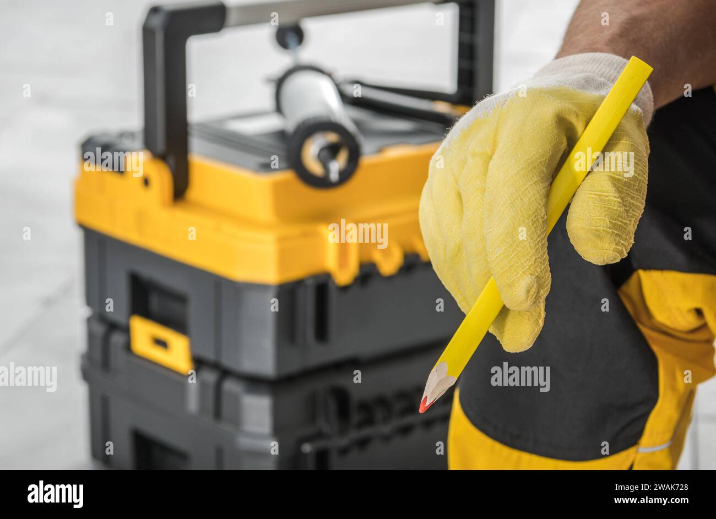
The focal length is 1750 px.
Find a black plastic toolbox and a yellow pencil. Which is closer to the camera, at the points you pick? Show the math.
Black plastic toolbox: pixel (253, 321), depth ≈ 161.3 cm
Yellow pencil: pixel (554, 213), depth ≈ 104.5 cm
Comparison: 104.5 < 161.3
Closer to the camera: yellow pencil
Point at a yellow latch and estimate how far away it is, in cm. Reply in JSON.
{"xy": [160, 344], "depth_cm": 174.5}
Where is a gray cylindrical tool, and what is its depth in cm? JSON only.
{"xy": [316, 126], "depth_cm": 160.5}
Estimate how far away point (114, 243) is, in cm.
173.8
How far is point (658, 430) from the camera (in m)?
1.252
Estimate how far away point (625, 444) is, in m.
1.255
